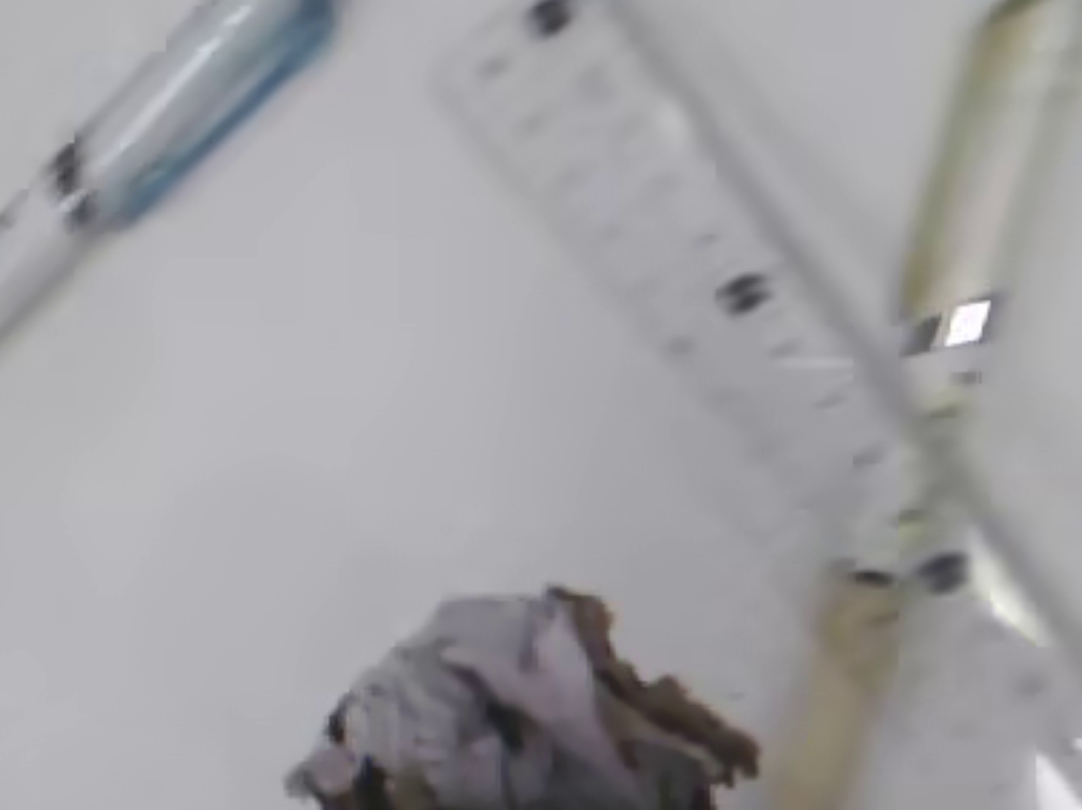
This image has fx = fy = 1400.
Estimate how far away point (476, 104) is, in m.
0.207
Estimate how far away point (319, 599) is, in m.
0.225
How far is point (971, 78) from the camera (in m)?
0.196
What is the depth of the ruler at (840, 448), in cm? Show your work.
Actual span ≈ 3.0 cm
Opposite edges: (737, 523), (907, 401)
Span in the image = √((907 - 737)² + (523 - 401)²) = 209 px
Distance = focal length · actual span / span in the image = 1400 · 3.0 / 209 = 20.1 cm
